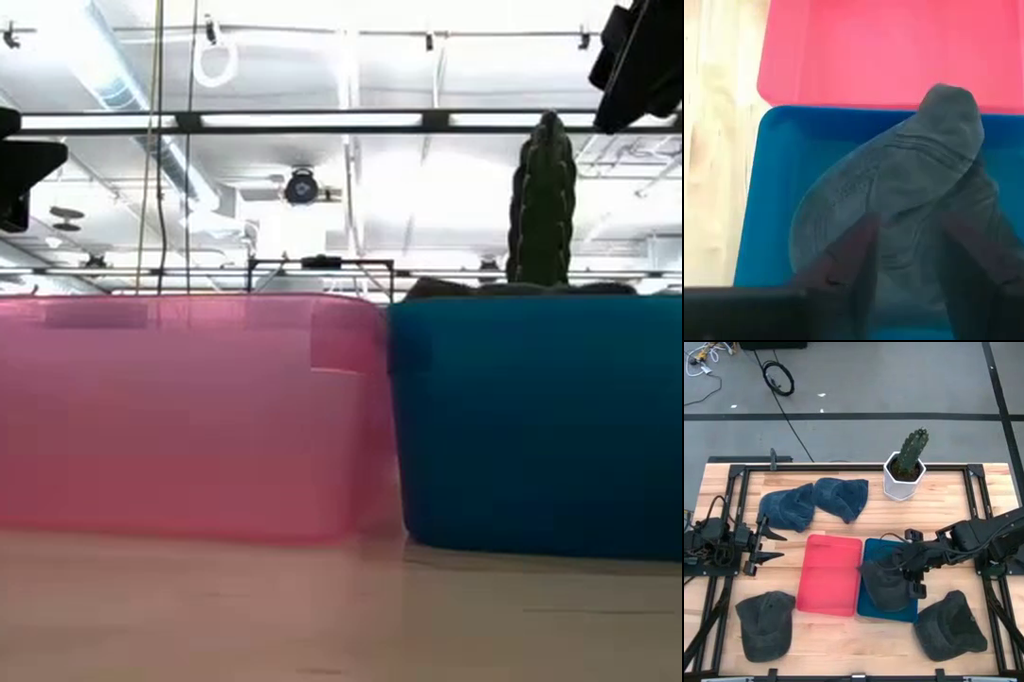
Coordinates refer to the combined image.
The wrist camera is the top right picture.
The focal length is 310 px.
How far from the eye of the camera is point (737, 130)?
0.338 metres

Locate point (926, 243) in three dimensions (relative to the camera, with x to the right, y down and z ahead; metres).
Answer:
(0.031, 0.031, 0.126)

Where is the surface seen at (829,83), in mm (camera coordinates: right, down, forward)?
(-25, -92, 329)

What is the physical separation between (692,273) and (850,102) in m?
0.233

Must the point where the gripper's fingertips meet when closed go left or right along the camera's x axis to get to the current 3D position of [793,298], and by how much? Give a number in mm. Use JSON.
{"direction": "left", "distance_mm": 26}

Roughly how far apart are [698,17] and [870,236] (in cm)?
40.6

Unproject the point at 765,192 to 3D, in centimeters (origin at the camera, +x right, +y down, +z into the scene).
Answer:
(-7.4, 1.9, 26.5)

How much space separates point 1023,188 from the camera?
10.87 inches

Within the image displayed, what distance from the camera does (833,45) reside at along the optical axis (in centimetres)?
34.0

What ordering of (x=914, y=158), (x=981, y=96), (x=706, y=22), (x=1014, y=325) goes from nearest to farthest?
1. (x=1014, y=325)
2. (x=914, y=158)
3. (x=981, y=96)
4. (x=706, y=22)

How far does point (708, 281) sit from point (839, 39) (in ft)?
0.935

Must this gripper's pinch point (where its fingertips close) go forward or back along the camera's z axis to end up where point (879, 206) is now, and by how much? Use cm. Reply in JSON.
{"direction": "forward", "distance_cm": 2.4}

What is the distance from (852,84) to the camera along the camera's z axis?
0.324m

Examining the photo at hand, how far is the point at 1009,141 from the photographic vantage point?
27.0cm

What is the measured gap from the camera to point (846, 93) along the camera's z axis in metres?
0.323

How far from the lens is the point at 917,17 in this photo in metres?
0.332

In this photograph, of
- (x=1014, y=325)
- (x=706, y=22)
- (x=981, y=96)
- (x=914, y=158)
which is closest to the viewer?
(x=1014, y=325)

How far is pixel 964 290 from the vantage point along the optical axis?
0.074 metres

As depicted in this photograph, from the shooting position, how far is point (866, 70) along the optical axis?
0.325 meters

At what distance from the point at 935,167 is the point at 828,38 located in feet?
0.874

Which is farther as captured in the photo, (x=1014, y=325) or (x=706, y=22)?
(x=706, y=22)

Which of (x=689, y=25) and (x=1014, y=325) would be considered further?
(x=689, y=25)

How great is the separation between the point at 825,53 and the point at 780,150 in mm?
128

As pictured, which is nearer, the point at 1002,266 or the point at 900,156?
the point at 1002,266

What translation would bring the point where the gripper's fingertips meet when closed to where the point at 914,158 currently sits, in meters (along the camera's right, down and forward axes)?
(0.007, -0.024, 0.024)

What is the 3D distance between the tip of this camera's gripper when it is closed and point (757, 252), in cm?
18.3
